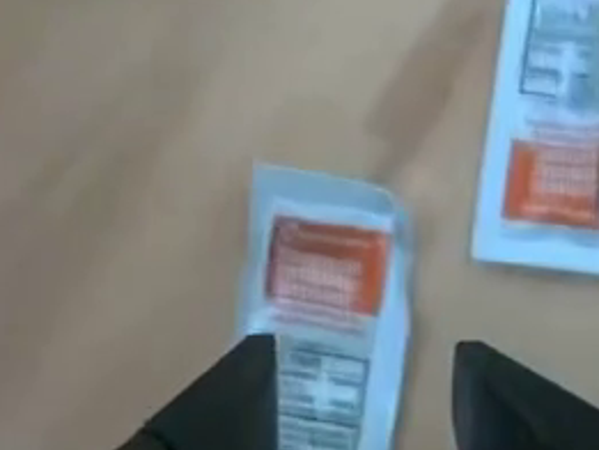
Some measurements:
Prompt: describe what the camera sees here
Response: Two flat, pale packets with orange printed blocks and smaller grey print lie on a tan surface. One is near the middle and the other is cut off at the upper right. Two dark gripper fingers reach in from the bottom, and the image is a bit blurry.

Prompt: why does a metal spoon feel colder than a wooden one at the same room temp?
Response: Metal conducts heat away from your hand faster than wood does.

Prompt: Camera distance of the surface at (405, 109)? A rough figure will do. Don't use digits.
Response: Fourteen centimetres.

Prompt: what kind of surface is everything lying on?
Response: It's a smooth tan surface with some darker streaks, possibly wood.

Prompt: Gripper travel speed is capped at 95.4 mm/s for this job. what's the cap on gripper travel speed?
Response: The gripper travel speed is capped at 95.4 mm/s.

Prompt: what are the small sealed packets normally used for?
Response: Holding a small single-use item

